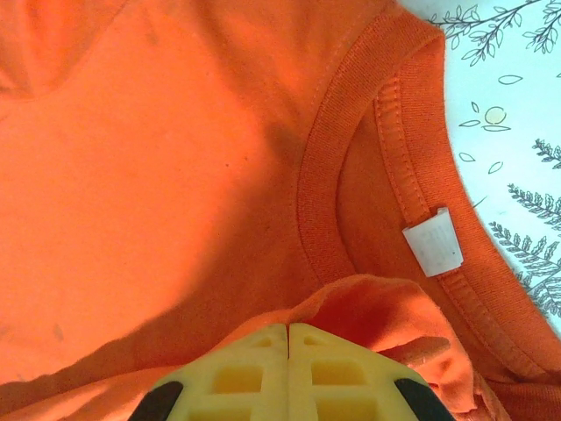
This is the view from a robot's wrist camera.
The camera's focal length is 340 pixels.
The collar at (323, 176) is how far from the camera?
Roughly 16.6 cm.
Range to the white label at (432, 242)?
The depth is 15.6 cm.
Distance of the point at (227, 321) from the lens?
Estimated at 21.4 cm.
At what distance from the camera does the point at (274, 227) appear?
18.4 cm, roughly.
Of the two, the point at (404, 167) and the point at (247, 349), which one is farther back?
Farther: the point at (404, 167)
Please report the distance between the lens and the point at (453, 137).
I'd say 14.7 cm.
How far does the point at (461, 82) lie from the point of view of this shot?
The point at (461, 82) sits about 14.1 cm away.
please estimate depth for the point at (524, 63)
About 13.2 cm from the camera.
